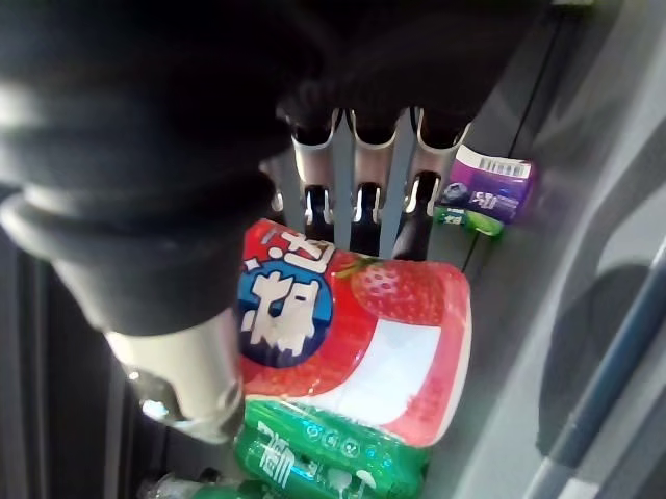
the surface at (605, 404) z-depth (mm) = 90
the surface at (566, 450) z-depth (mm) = 101
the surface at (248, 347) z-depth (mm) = 94
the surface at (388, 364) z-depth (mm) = 90
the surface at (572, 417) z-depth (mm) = 100
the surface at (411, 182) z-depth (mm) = 127
